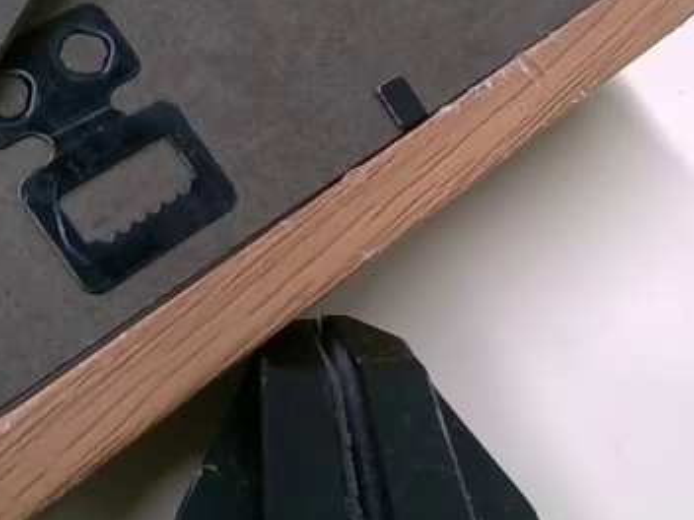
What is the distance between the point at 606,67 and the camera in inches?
4.30

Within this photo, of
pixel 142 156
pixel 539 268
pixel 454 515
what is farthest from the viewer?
pixel 539 268

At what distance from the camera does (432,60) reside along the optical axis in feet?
0.34

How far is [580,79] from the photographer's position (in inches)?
4.22

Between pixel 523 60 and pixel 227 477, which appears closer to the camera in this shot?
pixel 227 477

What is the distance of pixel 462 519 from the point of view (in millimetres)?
64

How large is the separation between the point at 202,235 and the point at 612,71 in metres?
0.06

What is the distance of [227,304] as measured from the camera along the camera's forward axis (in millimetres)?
84

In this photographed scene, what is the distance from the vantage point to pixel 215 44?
0.10 meters

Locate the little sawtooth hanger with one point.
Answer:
(101, 178)

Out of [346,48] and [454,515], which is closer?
[454,515]

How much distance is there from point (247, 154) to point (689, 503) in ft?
0.26

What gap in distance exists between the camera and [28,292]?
80mm

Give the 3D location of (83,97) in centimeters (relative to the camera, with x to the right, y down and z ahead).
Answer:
(-3.1, -1.9, 8.9)

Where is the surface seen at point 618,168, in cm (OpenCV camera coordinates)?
(4.4, -1.5, 13.4)

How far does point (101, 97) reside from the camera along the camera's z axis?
0.09m

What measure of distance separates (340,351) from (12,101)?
4.7 cm

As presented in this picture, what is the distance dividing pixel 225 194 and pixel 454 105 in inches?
1.25
